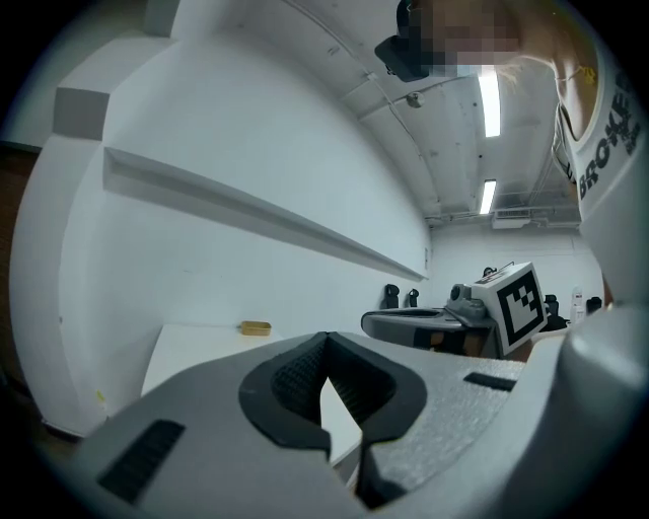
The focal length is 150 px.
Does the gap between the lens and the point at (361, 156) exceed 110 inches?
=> no
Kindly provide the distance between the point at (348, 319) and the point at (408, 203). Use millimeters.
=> about 2425 millimeters
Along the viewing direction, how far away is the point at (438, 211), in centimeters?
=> about 330.6 centimeters
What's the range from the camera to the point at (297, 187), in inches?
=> about 37.5 inches
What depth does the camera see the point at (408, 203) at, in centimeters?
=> about 262.2 centimeters
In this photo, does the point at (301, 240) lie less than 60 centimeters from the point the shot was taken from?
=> no
